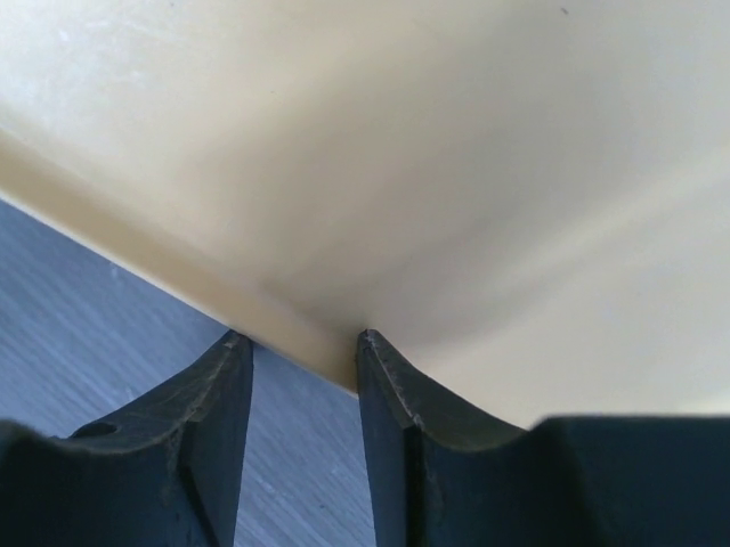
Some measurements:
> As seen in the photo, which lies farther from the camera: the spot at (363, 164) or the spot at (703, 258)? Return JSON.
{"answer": "spot at (703, 258)"}
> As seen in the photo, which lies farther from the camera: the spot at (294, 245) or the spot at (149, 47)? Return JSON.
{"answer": "spot at (294, 245)"}
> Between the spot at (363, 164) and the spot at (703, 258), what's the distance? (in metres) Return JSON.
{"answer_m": 0.106}
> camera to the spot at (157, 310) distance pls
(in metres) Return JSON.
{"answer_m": 0.137}
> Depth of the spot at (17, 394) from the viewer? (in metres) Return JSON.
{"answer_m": 0.144}
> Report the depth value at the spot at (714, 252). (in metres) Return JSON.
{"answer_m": 0.155}
